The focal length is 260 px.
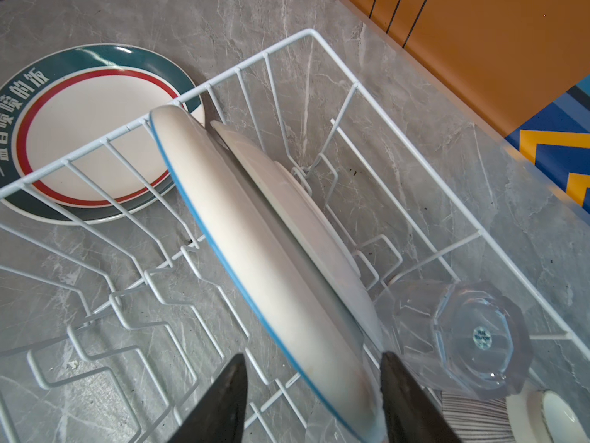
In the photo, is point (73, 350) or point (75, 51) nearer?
point (73, 350)

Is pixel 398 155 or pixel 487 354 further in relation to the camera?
pixel 398 155

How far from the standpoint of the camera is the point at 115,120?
0.307 metres

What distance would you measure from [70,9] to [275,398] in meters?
0.498

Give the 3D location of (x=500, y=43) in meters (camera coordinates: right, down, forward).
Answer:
(0.256, -0.207, 0.300)

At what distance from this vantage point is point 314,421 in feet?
0.786

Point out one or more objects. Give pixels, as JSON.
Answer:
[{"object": "clear tumbler", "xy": [462, 338]}, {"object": "watermelon plate", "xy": [256, 250]}, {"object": "plain white plate", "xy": [293, 201]}]

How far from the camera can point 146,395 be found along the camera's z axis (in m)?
0.241

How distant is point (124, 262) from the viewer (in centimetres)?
27.0

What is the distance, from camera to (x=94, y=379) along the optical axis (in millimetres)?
243

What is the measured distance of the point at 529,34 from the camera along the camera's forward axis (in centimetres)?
27.5

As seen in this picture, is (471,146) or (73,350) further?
(471,146)

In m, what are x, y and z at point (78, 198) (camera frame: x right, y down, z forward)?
(-0.204, -0.020, 0.263)

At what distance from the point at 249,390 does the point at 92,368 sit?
0.451 feet

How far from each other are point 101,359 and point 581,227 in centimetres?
55.5

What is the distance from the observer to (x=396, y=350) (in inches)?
7.63

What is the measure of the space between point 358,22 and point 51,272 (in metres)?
0.473

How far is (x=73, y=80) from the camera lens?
0.985 feet
